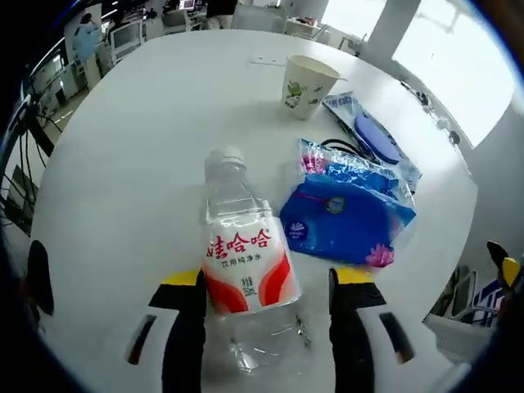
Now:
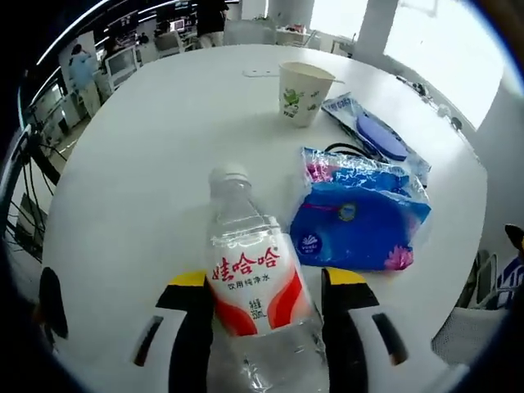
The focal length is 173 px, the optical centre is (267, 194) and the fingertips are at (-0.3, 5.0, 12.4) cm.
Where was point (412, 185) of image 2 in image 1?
[400, 189]
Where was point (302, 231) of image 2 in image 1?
[290, 217]
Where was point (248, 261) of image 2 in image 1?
[242, 240]
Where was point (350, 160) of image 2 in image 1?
[343, 156]
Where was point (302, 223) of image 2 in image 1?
[292, 210]
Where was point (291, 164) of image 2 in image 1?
[288, 153]
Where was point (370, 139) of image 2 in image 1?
[366, 139]
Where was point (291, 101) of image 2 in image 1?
[293, 93]
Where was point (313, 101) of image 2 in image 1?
[315, 95]
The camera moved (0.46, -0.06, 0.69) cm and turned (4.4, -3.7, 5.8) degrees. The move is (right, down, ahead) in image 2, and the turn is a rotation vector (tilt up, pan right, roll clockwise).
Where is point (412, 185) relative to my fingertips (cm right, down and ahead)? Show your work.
Same point in image 1: (400, 189)
Lens distortion: too large to triangulate
Estimated depth ≈ 13.2 cm
Right of the camera ≈ 15.0 cm
Down from the camera ≈ -0.9 cm
Offset = (right, down, depth) − fingertips = (15.0, -0.9, 13.2) − (-0.3, 5.0, 12.4) = (15.3, -5.9, 0.8) cm
Between the fingers? no
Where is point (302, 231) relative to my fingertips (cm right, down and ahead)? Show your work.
Same point in image 1: (290, 217)
Lens distortion: small
With the camera's turn undone = (290, 217) rotated by (-4.4, 3.7, -5.8) degrees = (305, 228)
Disparity in x = 305 − 302 = 3 px, too small to triangulate
Estimated depth ≈ 13.5 cm
Right of the camera = (x − centre x) × depth / focal length = (302 − 267) × 13.5 / 173 = 2.7 cm
Down from the camera = (y − centre y) × depth / focal length = (231 − 194) × 13.5 / 173 = 2.9 cm
Offset = (right, down, depth) − fingertips = (2.7, 2.9, 13.5) − (-0.3, 5.0, 12.4) = (3.0, -2.1, 1.1) cm
Between the fingers? no
